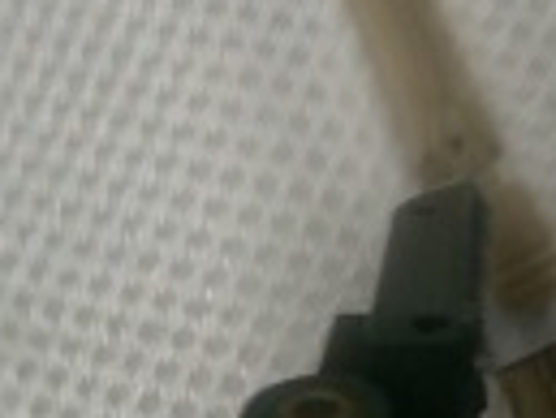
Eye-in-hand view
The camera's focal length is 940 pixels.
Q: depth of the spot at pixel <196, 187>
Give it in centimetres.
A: 11.2 centimetres
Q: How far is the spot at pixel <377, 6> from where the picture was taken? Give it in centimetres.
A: 12.7 centimetres
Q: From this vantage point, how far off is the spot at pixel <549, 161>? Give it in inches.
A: 4.6 inches
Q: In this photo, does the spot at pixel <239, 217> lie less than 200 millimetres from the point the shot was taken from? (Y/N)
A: Y
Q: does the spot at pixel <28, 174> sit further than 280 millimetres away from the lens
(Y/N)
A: N
